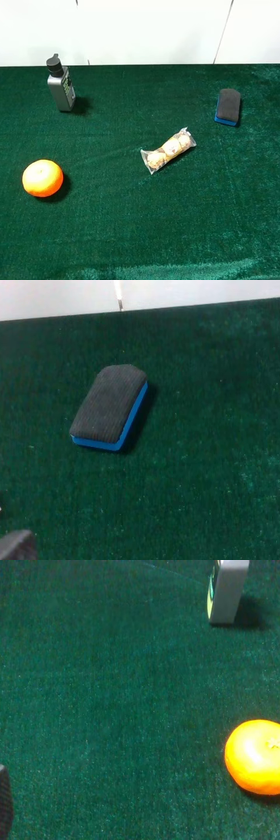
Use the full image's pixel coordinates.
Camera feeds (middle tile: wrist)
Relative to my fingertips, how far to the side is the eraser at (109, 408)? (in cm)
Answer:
Roughly 9.7 centimetres to the left for the eraser at (109, 408).
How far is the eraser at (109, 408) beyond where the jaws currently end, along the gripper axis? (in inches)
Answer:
14.3 inches or so.
